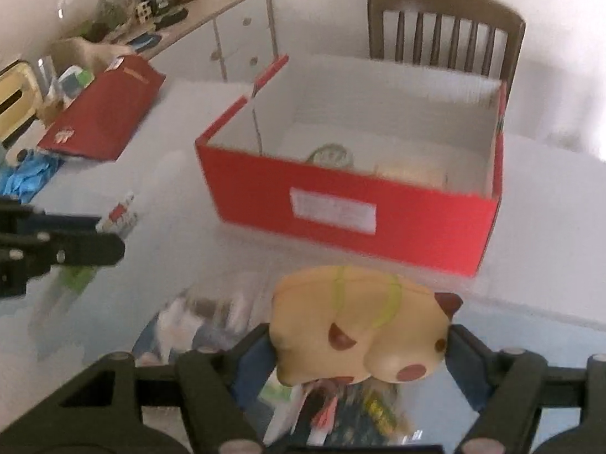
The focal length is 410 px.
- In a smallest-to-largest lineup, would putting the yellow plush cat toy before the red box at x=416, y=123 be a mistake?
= no
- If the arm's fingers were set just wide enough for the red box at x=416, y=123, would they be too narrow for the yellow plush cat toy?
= no
